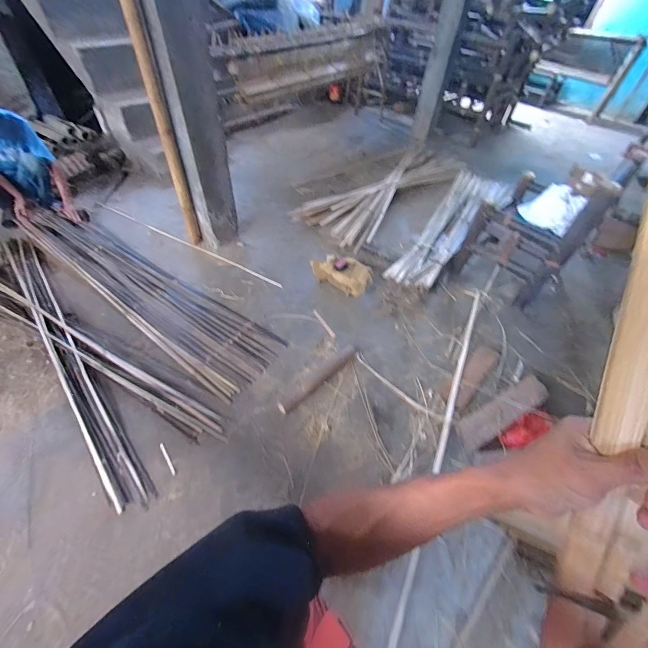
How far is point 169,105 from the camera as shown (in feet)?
4.75

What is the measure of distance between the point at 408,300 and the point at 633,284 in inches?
63.29

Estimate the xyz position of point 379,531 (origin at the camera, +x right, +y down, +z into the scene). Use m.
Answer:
(0.049, 0.185, 0.276)

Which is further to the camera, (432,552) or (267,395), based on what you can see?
(267,395)

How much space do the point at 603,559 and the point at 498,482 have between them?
104 millimetres

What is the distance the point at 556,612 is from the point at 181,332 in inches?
64.69

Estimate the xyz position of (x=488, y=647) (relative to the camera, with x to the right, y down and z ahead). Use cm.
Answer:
(49.5, 97.1, 93.0)

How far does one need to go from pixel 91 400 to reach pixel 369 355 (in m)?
1.25

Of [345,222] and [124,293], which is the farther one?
[345,222]

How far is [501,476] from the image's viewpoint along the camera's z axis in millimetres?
248

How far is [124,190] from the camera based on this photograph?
7.702 ft

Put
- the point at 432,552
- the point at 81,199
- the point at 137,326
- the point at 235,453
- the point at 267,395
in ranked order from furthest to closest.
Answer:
the point at 81,199 > the point at 137,326 > the point at 267,395 > the point at 235,453 > the point at 432,552

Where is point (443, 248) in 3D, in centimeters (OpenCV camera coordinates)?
(78.6, -49.6, 203.0)

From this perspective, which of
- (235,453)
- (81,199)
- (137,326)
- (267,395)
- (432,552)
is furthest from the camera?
(81,199)

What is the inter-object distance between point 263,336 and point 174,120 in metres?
1.13

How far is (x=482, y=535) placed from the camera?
1142mm

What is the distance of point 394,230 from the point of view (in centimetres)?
218.5

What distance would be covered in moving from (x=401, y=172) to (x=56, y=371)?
2544 millimetres

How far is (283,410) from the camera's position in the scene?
135.9 cm

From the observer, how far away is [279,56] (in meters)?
2.18

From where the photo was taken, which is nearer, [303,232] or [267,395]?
[267,395]

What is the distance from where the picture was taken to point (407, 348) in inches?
63.12

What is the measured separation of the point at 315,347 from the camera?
1.59 m
